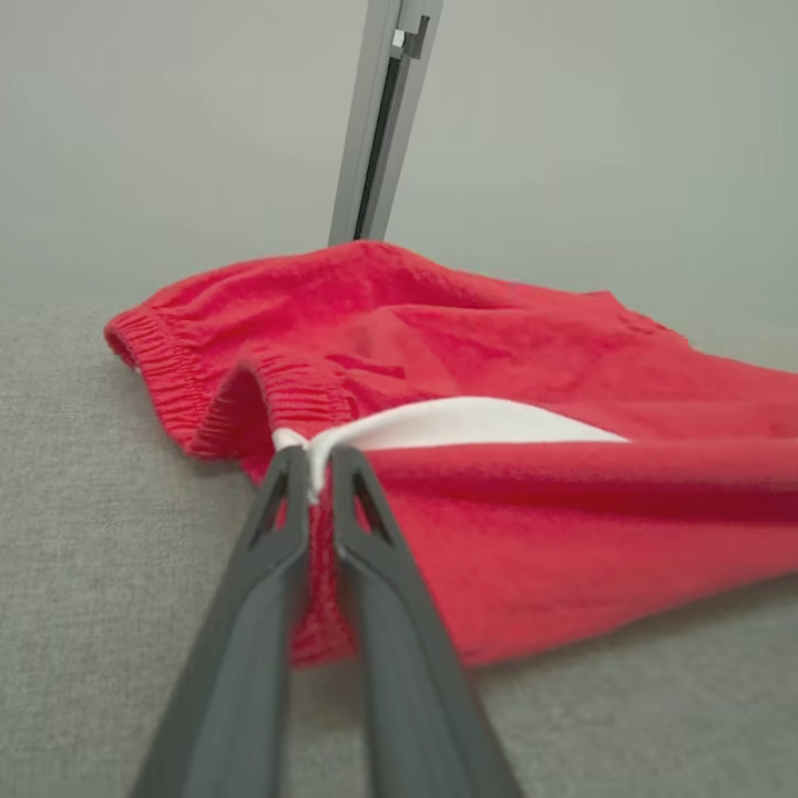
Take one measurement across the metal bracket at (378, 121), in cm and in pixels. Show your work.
Actual size ≈ 6.3 cm
Opposite edges: (351, 116), (410, 127)
Apparent size = √((410 − 351)² + (127 − 116)²) = 60 px
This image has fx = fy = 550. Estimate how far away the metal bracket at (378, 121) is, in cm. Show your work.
Distance from the camera = focal length × actual size / apparent size = 550 × 6.3 / 60 = 57.8 cm
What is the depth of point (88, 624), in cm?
13.7
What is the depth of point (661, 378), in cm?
23.5
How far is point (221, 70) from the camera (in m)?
0.489
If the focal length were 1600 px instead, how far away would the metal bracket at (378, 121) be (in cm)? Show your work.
Distance from the camera = focal length × actual size / apparent size = 1600 × 6.3 / 60 = 168.0 cm
